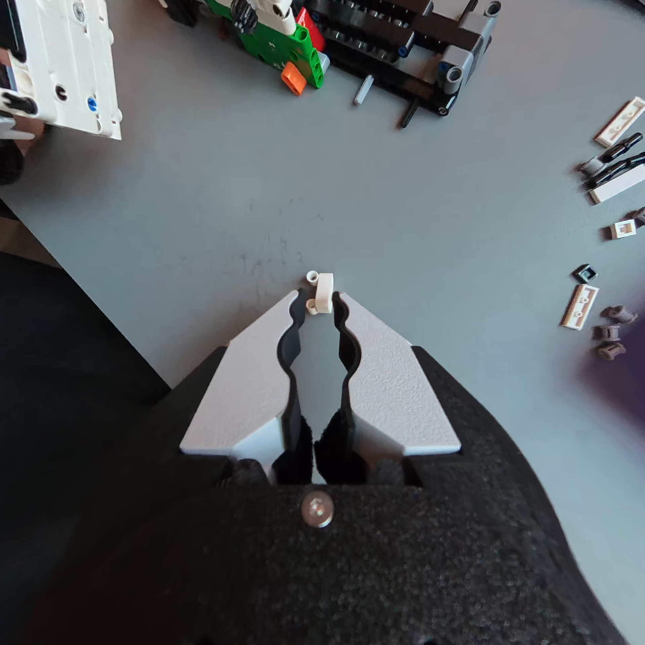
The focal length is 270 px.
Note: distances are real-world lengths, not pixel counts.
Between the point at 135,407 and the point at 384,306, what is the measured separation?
0.234 meters

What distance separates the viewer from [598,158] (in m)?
0.143

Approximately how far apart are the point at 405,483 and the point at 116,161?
0.909ft

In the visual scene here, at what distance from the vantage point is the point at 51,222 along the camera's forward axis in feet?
0.721

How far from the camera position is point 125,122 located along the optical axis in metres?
0.203

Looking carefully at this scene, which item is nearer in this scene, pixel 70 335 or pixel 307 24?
pixel 307 24

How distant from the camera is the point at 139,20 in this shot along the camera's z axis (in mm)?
197

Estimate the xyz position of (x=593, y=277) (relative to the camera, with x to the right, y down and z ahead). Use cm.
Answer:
(14.5, -2.4, 14.5)

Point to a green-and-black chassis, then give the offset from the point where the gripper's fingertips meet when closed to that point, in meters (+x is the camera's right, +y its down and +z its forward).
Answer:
[384,45], offset (0.034, -0.136, -0.005)

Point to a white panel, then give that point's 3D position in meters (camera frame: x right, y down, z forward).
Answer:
[66,66], at (-0.109, -0.109, 0.116)

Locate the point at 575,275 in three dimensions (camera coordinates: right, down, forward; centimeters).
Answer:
(13.9, -2.6, 14.9)

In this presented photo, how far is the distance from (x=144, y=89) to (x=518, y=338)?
30.6cm

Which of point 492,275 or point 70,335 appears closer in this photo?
point 492,275

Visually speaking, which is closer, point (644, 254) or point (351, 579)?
point (351, 579)

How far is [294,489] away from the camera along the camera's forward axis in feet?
0.172

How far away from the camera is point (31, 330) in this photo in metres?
0.229

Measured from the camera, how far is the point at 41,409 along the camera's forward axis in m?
0.204

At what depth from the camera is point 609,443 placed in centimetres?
14.9

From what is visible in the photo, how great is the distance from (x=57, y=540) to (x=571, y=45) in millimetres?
426
